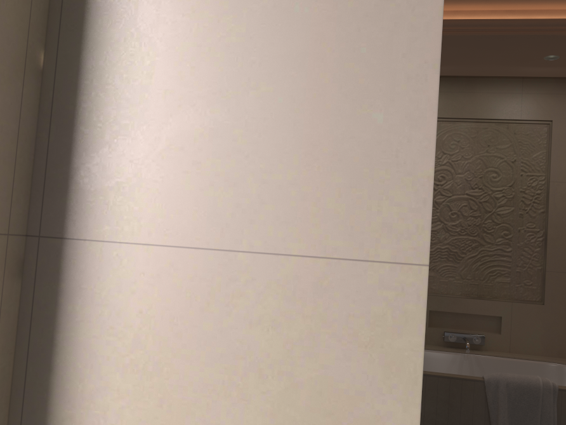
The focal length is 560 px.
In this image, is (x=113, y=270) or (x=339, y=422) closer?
(x=339, y=422)

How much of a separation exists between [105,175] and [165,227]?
0.10 metres

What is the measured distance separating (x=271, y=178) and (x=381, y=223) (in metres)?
0.13

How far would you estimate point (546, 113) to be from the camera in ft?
13.3

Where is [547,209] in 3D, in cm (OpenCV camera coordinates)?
(190, -2, 402)

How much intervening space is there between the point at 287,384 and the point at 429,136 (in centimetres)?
31

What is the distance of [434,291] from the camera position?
13.6 ft

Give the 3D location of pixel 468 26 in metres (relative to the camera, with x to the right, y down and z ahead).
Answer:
(1.09, -1.09, 3.29)

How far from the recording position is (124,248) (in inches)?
26.1

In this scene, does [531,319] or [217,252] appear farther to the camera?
[531,319]

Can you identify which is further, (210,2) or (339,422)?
(210,2)

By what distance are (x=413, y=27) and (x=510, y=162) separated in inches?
150

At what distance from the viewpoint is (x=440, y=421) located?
3046 mm

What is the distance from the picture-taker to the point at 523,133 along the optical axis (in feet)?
13.5

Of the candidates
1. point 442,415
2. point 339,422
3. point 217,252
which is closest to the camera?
point 339,422

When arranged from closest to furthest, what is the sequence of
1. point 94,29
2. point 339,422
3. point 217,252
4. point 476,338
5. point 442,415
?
point 339,422 < point 217,252 < point 94,29 < point 442,415 < point 476,338

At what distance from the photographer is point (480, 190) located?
4135mm

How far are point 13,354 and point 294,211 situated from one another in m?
0.38

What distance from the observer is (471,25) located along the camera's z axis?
3.28 m

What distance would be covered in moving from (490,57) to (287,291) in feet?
11.4

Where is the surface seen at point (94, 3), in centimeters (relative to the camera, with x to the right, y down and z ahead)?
(-23, -26, 70)

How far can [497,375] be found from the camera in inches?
119

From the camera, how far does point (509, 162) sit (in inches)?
162
